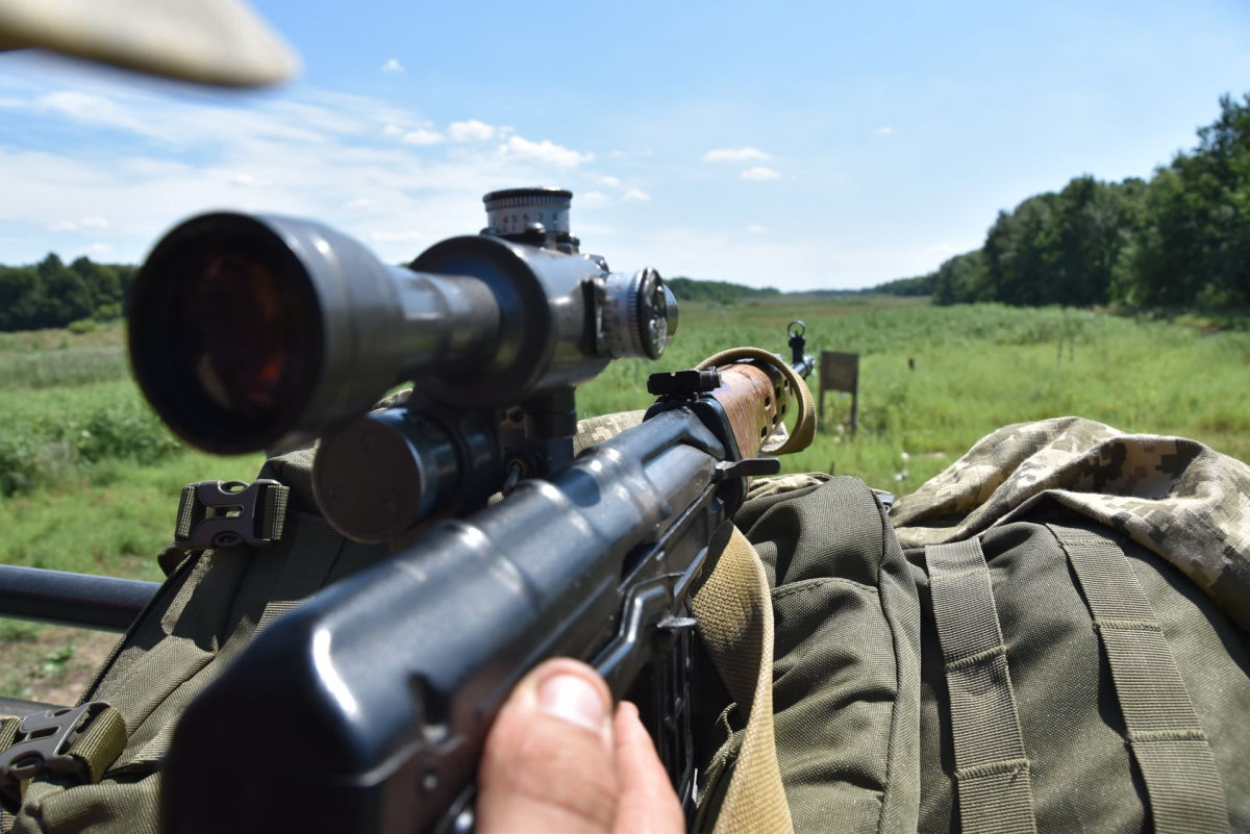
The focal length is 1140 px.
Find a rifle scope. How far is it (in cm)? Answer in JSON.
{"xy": [376, 320], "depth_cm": 24.7}
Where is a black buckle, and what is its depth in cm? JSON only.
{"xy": [230, 513], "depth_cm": 48.2}
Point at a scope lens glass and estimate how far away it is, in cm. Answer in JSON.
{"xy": [225, 333], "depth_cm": 24.8}
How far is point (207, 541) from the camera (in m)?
0.476
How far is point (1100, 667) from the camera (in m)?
0.387
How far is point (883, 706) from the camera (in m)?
0.395
